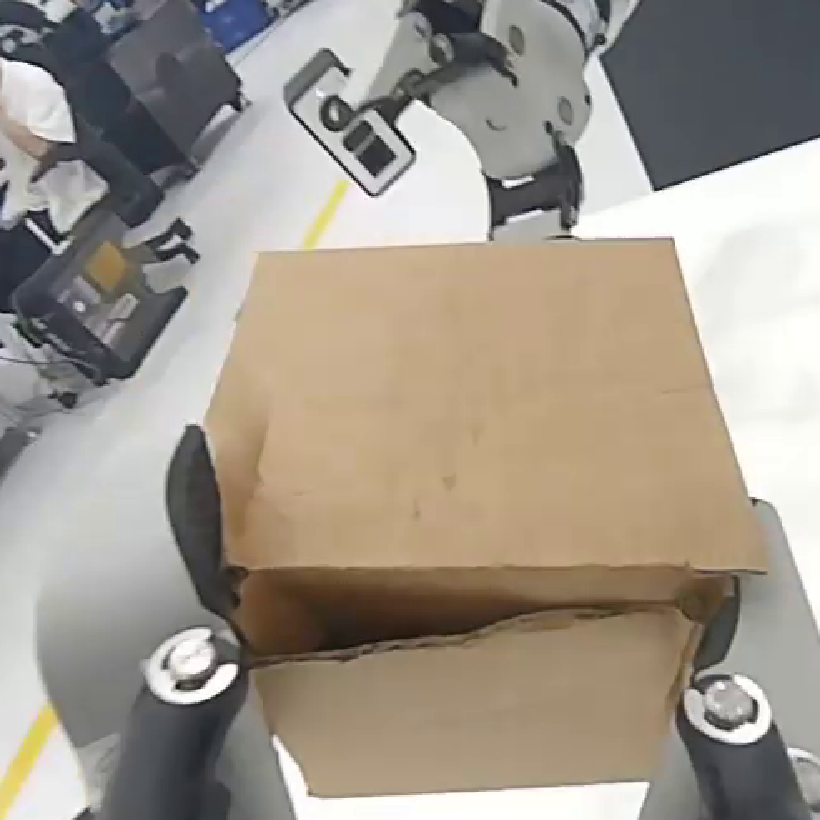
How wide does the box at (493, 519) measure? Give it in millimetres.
73 millimetres
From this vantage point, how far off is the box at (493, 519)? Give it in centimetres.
11.0 centimetres
